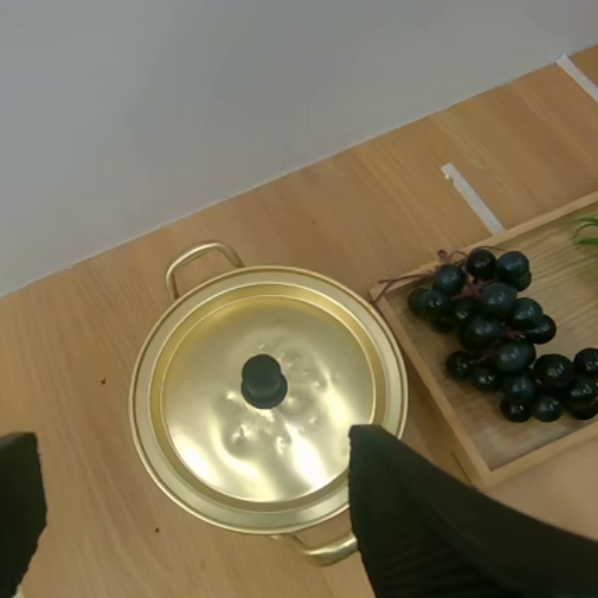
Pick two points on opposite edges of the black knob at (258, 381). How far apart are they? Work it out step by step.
Physical span ≈ 2.5 cm
Edge pixels: (242, 381), (285, 381)
Span in pixels = 285 - 242 = 43 px
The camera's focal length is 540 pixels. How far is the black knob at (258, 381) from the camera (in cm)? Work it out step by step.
Distance from the camera = focal length · physical span / span in pixels = 540 · 2.5 / 43 = 31.4 cm
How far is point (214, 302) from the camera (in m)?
0.362
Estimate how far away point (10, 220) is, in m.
0.406
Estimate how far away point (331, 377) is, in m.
0.332
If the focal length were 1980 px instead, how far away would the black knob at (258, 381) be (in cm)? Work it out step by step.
Distance from the camera = focal length · physical span / span in pixels = 1980 · 2.5 / 43 = 115.1 cm
